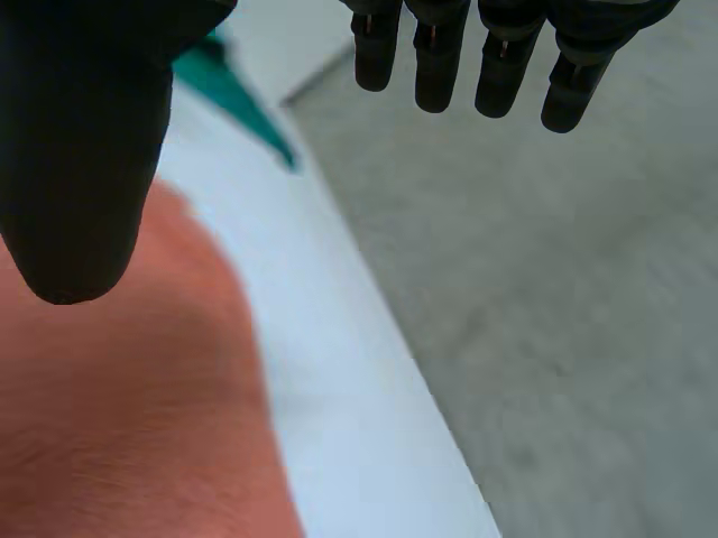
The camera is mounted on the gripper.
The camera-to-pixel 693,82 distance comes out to 58.7 centimeters.
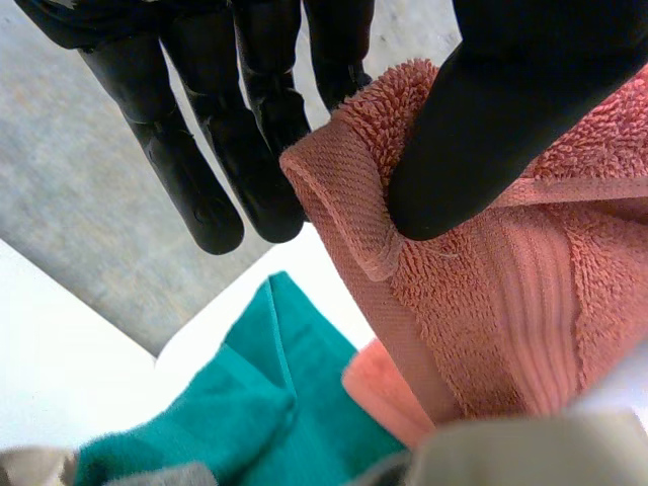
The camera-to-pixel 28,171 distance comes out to 57.9 centimeters.
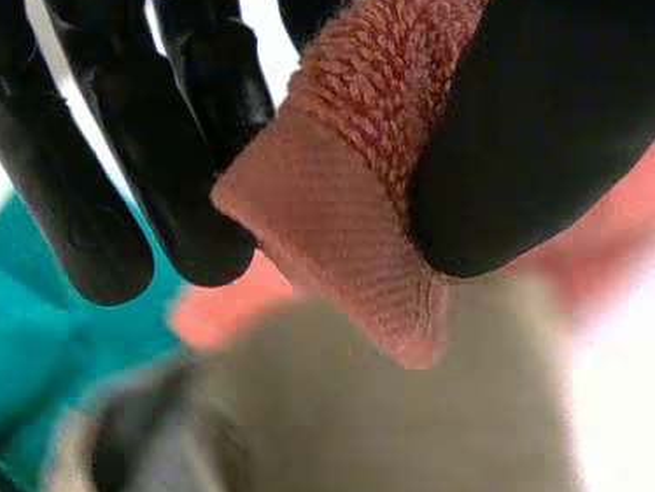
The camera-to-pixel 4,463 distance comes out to 31.7 centimeters.
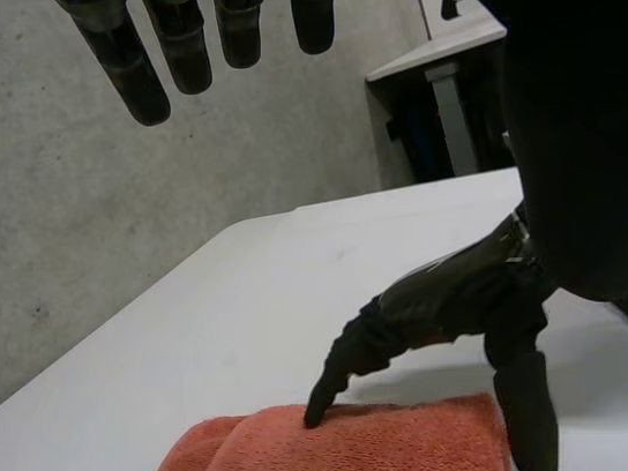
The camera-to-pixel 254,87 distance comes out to 114.8 centimeters.
